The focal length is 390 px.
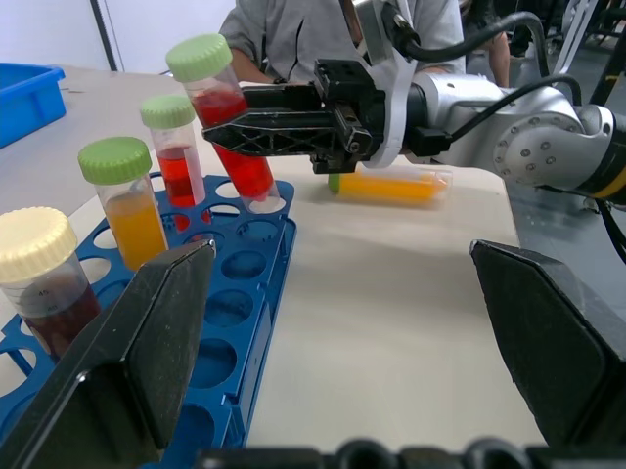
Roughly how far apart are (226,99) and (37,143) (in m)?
0.395

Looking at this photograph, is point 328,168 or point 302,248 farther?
point 302,248

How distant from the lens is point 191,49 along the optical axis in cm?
20.4

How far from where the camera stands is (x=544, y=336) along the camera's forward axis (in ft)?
0.235

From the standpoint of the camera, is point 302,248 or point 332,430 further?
point 302,248

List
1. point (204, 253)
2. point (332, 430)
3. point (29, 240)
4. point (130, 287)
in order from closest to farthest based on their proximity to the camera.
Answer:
point (130, 287) → point (204, 253) → point (29, 240) → point (332, 430)

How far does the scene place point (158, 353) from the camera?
0.219ft

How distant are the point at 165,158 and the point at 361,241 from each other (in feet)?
0.544

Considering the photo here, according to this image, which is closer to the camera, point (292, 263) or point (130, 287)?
point (130, 287)

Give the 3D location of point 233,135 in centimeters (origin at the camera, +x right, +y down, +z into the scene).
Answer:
(-4.5, -5.8, 21.9)

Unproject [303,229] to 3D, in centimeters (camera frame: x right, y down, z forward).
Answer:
(-0.8, -0.6, 33.9)

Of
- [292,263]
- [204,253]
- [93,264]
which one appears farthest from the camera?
[292,263]

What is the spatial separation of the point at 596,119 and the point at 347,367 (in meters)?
0.218

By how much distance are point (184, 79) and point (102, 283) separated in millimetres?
125

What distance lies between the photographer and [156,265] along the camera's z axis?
76mm

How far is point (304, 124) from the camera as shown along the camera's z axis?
21.8cm

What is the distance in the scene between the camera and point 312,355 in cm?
23.9

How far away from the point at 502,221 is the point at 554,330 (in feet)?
1.038

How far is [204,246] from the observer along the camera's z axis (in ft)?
0.304

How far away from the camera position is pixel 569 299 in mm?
67

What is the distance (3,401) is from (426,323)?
23.0 cm

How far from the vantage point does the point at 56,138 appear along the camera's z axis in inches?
19.22

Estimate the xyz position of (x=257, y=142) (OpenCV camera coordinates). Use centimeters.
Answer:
(-3.2, -5.4, 22.3)
